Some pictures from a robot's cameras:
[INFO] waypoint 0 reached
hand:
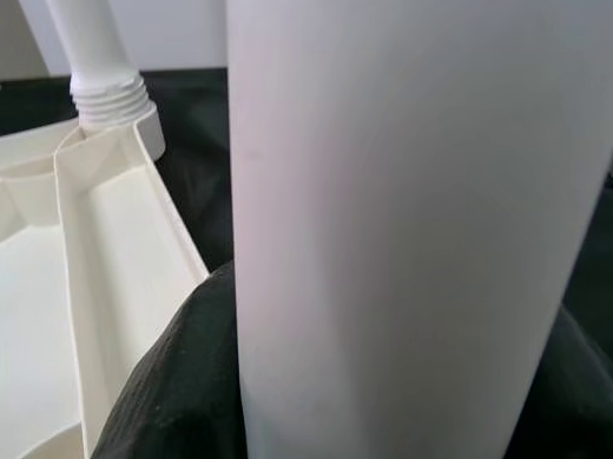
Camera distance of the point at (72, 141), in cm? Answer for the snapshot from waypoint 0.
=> 32.1 cm, roughly.
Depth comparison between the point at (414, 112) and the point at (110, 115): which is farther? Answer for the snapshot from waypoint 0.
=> I think the point at (110, 115).
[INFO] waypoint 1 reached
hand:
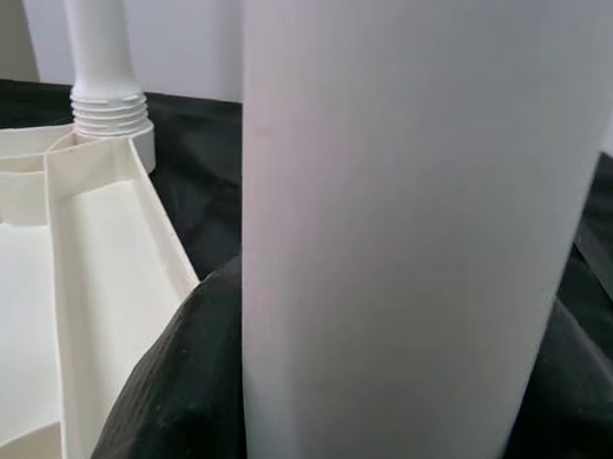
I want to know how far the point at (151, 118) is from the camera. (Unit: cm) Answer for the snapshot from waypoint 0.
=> 32.6 cm from the camera.
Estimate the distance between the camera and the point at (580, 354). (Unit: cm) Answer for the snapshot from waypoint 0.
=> It's about 5.9 cm away.
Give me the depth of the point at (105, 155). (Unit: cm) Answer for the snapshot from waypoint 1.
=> The depth is 31.8 cm.
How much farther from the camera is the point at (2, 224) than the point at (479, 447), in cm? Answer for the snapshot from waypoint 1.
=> Around 22.2 cm deeper.
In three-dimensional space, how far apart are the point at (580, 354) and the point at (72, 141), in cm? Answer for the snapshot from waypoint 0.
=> That's roughly 33.3 cm.
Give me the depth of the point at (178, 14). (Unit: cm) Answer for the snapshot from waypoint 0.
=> Approximately 48.3 cm.
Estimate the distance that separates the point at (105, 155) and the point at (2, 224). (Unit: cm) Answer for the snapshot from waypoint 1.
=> Close to 7.5 cm.
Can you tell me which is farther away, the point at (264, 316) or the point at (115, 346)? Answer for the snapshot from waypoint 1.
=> Probably the point at (115, 346).
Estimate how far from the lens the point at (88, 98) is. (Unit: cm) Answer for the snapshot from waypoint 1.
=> Somewhere near 31.9 cm.
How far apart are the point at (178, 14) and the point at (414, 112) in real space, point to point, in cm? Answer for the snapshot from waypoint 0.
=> That's roughly 50.4 cm.
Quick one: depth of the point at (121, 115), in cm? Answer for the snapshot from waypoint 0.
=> I'd say 31.3 cm.
